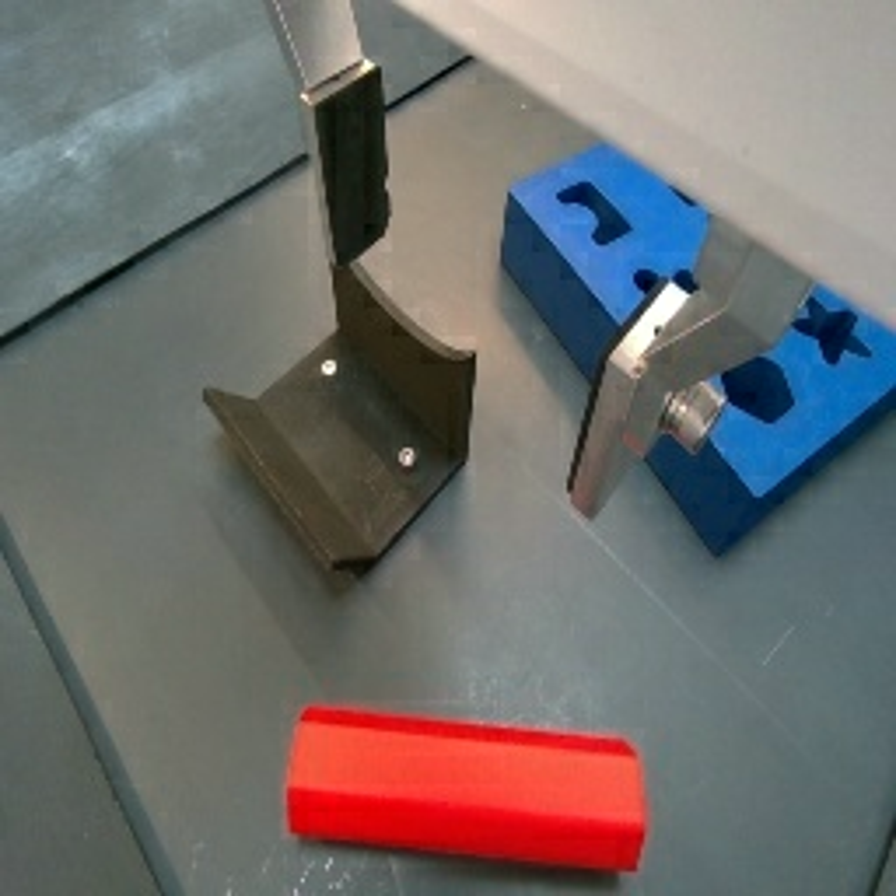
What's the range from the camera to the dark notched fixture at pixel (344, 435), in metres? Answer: Its depth is about 0.34 metres.
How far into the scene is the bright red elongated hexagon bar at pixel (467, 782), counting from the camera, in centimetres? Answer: 23 centimetres from the camera.
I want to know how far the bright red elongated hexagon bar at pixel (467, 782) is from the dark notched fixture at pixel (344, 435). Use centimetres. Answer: That's roughly 17 centimetres.
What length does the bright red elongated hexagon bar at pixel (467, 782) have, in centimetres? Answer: Roughly 15 centimetres.
